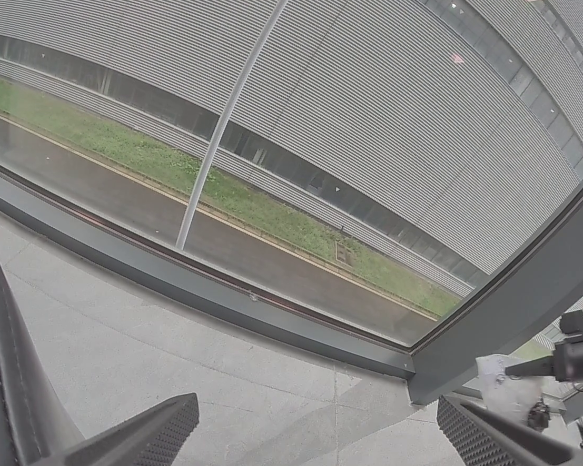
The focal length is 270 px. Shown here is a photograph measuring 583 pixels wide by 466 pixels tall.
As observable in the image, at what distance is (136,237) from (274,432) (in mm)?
445

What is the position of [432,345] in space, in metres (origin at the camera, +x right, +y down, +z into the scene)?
(0.350, 0.277, 0.591)

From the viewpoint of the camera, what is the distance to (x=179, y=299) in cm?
49.3

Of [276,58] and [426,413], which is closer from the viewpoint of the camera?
[276,58]

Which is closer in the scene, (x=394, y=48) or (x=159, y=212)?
(x=394, y=48)

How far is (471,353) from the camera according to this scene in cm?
48.7

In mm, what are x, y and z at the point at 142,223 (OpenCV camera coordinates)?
(-293, -23, 511)

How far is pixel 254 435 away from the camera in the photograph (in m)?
0.369

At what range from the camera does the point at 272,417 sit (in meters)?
0.404

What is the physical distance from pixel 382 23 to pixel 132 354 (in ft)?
2.042

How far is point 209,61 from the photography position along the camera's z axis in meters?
0.365

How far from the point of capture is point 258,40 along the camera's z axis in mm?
345

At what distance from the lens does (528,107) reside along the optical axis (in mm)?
359

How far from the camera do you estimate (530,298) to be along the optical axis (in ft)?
1.434

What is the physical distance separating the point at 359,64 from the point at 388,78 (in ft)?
0.156

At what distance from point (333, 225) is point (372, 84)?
25.3 cm

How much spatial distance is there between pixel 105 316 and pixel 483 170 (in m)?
0.709

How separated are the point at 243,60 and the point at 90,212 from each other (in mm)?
409

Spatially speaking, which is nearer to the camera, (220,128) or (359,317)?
(220,128)

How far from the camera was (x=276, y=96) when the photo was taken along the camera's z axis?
1.295 ft

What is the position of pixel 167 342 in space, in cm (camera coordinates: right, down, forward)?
(-21.6, 18.2, 42.7)
